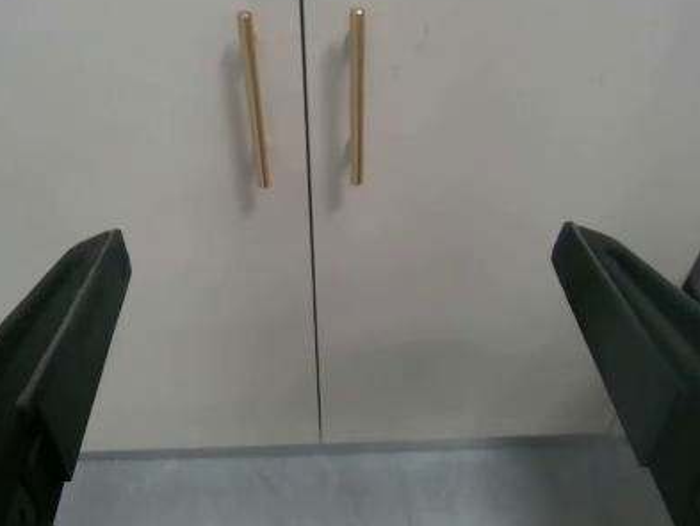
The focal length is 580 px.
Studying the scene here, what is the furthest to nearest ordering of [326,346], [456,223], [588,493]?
[588,493] > [326,346] > [456,223]

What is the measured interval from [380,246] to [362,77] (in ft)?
0.622

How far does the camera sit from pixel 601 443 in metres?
0.930

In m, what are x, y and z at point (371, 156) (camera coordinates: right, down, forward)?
(0.017, -0.091, 0.508)

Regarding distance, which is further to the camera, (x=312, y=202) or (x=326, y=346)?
(x=326, y=346)

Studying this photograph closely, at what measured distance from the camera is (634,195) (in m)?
0.562

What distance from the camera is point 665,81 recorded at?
1.600 ft

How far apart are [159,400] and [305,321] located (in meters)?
0.230

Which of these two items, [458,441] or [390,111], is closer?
[390,111]

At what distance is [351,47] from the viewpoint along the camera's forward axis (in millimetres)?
425

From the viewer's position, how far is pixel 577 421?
81.3cm

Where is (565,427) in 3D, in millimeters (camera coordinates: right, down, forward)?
(292, 226, 818)

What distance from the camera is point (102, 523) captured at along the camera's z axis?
32.05 inches

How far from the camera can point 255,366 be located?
68.4 centimetres

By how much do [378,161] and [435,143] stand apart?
5.0 centimetres

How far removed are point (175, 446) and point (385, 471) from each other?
31.8cm

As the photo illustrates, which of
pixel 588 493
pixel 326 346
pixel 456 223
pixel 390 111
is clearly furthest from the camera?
pixel 588 493

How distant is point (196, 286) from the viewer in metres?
0.593

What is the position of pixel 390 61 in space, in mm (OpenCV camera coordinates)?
(30, -153, 453)

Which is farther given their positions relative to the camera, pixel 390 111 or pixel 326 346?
pixel 326 346

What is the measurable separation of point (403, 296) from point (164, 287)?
0.251 meters

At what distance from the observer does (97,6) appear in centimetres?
40.4

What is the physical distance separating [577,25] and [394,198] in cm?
19.7
